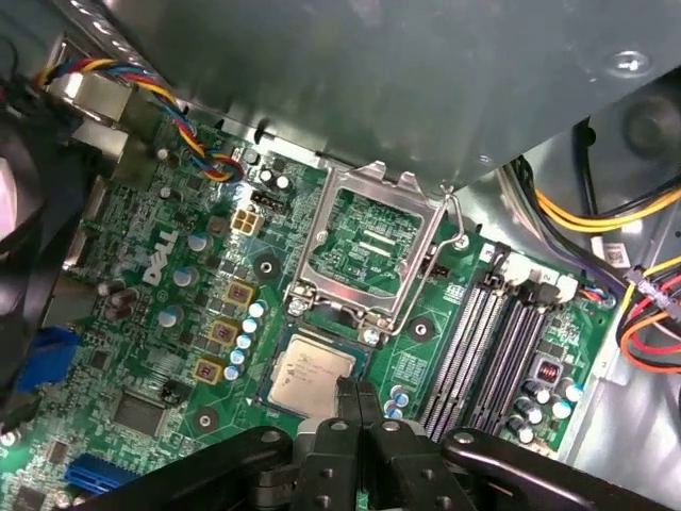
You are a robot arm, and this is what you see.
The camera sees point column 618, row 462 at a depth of 8.1 inches.
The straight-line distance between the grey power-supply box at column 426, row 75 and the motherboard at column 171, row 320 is 5.8 inches.
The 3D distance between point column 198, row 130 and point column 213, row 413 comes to 5.0 inches.
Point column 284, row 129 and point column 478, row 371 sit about 5.4 inches from each other.
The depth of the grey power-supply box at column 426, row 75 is 3.5 inches.
